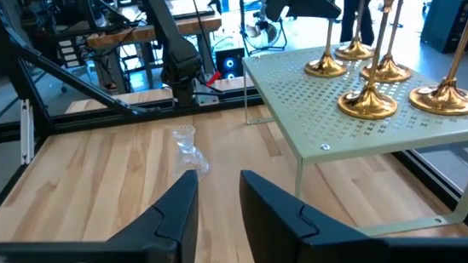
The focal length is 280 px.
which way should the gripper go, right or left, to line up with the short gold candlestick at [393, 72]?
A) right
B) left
A
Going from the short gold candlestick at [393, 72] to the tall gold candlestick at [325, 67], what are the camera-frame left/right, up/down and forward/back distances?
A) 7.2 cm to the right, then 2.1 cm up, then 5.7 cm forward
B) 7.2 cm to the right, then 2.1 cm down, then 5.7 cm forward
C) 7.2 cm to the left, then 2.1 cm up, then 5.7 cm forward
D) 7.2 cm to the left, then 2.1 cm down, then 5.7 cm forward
C
